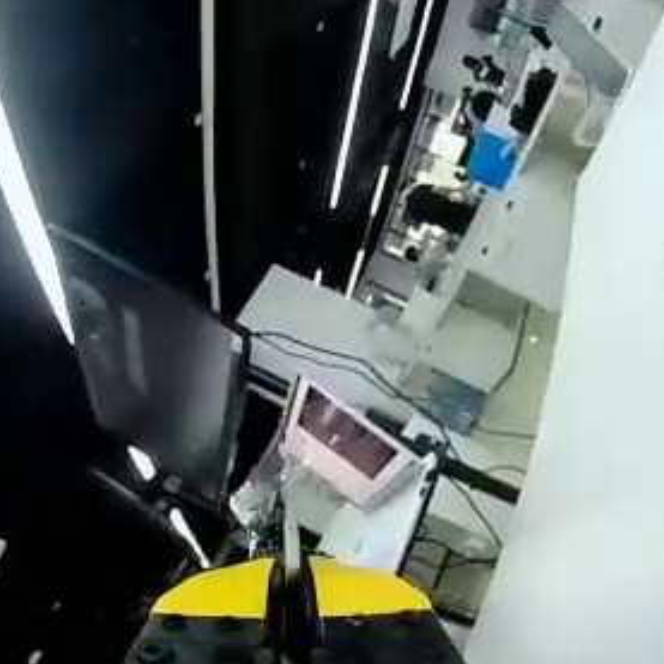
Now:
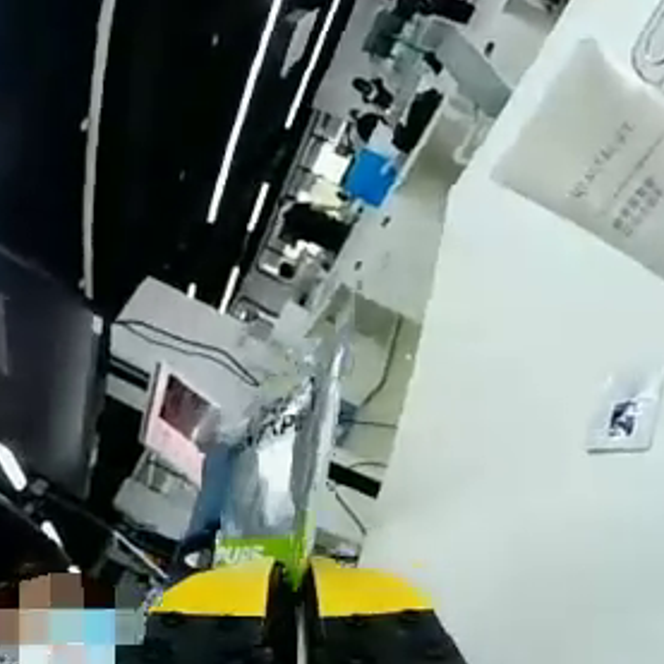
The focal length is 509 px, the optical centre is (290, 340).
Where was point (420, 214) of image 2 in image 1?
[544, 195]
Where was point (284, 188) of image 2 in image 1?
[403, 170]
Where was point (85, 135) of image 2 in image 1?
[200, 129]
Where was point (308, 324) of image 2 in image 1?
[437, 312]
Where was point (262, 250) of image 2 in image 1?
[385, 233]
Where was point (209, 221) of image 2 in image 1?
[331, 207]
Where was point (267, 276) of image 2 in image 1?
[392, 258]
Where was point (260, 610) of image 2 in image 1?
on the gripper
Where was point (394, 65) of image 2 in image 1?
[502, 41]
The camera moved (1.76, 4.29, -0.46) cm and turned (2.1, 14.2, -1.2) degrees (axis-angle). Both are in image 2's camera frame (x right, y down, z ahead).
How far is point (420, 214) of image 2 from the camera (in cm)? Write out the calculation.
Same point in image 1: (544, 195)
Lens distortion: too large to triangulate
Depth by eye ≈ 263.9 cm
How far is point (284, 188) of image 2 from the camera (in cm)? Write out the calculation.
Same point in image 1: (403, 170)
Lens distortion: too large to triangulate
Depth by eye ≈ 564.9 cm
